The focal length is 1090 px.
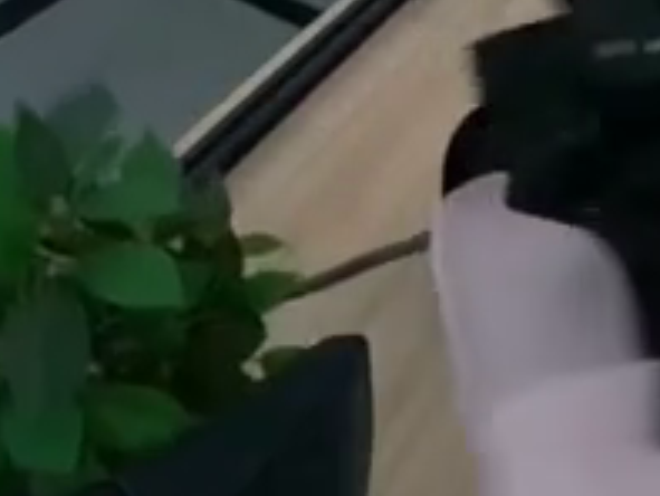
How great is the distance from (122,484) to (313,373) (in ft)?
0.08

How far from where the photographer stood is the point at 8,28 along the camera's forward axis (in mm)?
2099

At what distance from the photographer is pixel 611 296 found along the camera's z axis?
0.843ft

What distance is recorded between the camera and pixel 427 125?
2.414 feet

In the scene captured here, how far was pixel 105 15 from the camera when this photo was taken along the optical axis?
214.0 cm

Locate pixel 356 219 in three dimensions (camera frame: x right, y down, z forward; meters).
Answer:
(0.019, -0.018, 0.676)

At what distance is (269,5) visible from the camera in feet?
7.22

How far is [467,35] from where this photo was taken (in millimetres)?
803

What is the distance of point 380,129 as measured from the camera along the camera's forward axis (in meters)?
0.73

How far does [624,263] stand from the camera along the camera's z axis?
25.8 centimetres

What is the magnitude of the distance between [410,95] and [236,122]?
125 millimetres

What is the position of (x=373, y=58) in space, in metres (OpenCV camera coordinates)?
(0.033, -0.135, 0.779)

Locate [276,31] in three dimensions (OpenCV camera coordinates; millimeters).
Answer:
(-94, -416, 2136)

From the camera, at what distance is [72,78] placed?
2.02 metres
